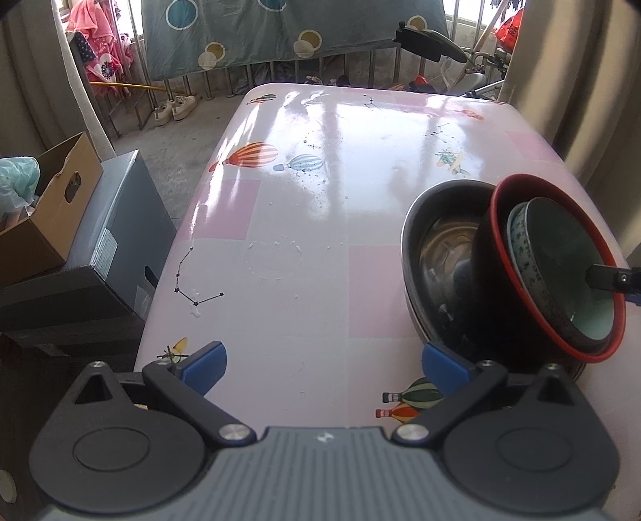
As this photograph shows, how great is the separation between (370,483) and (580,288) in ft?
0.796

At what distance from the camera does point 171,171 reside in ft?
3.993

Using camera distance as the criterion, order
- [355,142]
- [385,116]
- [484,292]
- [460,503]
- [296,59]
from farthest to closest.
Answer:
1. [296,59]
2. [385,116]
3. [355,142]
4. [484,292]
5. [460,503]

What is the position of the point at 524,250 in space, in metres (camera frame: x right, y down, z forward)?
(0.122, -0.007, 0.150)

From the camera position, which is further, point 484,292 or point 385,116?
point 385,116

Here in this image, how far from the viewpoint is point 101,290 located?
1.452ft

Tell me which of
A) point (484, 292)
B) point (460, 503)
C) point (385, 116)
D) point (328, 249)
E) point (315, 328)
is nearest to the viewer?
point (460, 503)

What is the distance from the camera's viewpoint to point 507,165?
1.298 feet

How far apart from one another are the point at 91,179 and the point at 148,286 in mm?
282

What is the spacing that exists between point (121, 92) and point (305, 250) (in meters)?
2.182

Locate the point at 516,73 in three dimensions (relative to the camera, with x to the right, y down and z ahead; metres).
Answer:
(0.524, -0.511, 0.567)

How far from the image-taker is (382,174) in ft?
1.213

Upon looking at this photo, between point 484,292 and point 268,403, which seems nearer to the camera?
point 484,292

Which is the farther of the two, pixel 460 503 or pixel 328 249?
pixel 328 249

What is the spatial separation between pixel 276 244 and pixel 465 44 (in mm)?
1826

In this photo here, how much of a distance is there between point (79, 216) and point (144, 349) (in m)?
0.421

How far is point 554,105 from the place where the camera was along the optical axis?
0.529m

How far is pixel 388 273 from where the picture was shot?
10.99 inches

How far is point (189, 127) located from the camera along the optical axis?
1.477 metres

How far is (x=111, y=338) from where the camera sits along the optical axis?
56.8 cm

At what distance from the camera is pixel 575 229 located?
184 millimetres

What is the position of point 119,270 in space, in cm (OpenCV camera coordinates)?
(-38.5, 1.4, 48.5)

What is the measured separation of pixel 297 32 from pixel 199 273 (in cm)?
164.8
